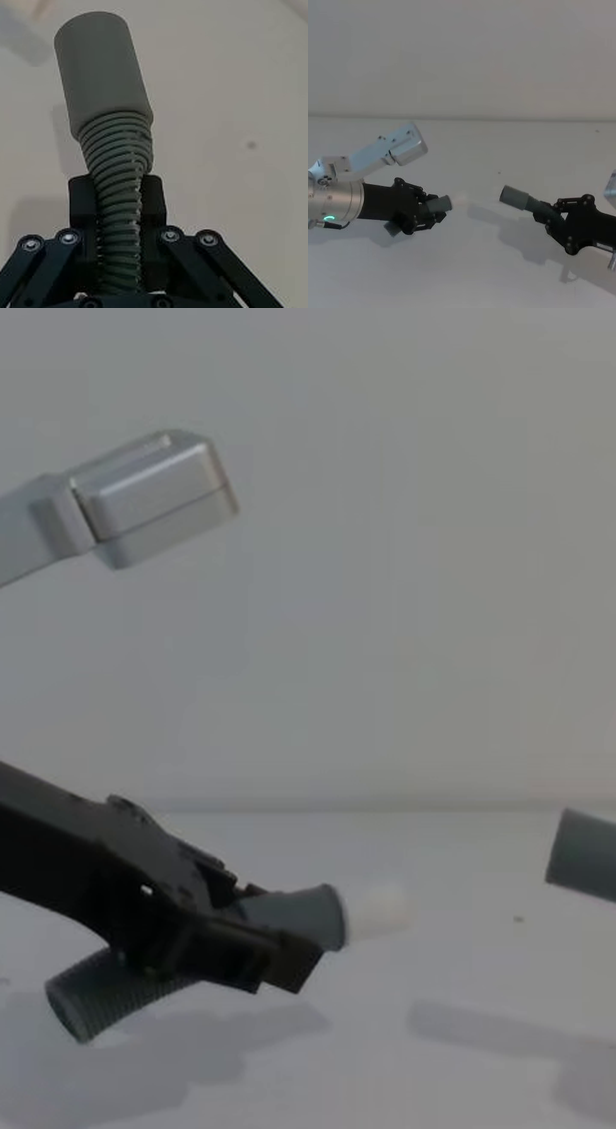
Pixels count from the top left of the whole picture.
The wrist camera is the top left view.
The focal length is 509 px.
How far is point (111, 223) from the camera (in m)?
0.16
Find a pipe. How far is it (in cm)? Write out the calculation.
Pixel: (119, 163)
Opposite edges: (84, 157), (151, 145)
Size in the image = √((151 − 84)² + (157 − 145)²) = 68 px
Physical size ≈ 2.3 cm
Depth = focal length × physical size / size in the image = 509 × 2.3 / 68 = 17.2 cm
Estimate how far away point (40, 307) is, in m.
0.13
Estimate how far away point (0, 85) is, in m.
0.32
